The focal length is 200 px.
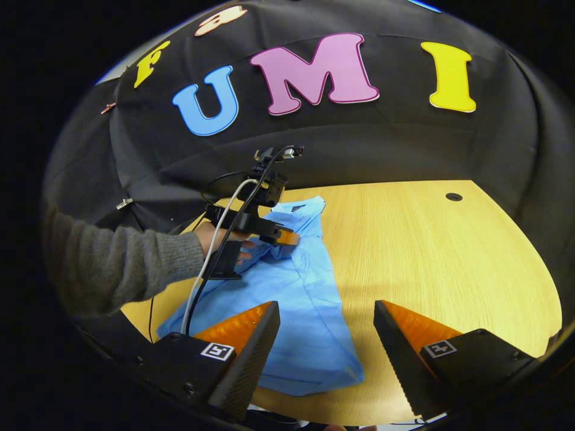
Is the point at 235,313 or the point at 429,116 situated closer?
the point at 235,313

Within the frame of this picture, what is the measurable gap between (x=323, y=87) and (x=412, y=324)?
0.604 metres

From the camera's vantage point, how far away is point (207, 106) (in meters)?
0.543

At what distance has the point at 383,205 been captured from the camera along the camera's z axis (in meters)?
0.484

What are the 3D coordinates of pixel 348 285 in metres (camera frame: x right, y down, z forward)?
(0.097, 0.131, 0.286)

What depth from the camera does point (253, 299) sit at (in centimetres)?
30.9

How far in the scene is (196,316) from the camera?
11.59 inches

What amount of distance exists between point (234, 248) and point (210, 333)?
0.200 metres

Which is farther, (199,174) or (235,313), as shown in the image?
(199,174)

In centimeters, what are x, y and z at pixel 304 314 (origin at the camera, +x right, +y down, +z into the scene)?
(1.9, 16.9, 25.4)

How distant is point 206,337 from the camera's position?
8.6 cm

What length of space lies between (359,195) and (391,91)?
39.4 centimetres

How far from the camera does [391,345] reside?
81mm

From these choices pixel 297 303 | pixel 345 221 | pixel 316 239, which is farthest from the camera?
pixel 345 221

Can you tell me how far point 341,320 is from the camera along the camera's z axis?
0.224m

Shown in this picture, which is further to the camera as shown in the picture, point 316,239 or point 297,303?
point 316,239

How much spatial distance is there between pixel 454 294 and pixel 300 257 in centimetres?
29.0

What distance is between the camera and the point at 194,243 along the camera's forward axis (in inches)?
10.19

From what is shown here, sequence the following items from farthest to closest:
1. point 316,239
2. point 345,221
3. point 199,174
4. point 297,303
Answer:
point 199,174 > point 345,221 > point 316,239 > point 297,303

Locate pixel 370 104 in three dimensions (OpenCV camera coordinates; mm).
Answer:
(218, -368, 428)

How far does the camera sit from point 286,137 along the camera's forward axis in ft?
1.927

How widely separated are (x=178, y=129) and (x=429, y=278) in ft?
3.056

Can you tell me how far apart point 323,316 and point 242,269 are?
20.7 cm
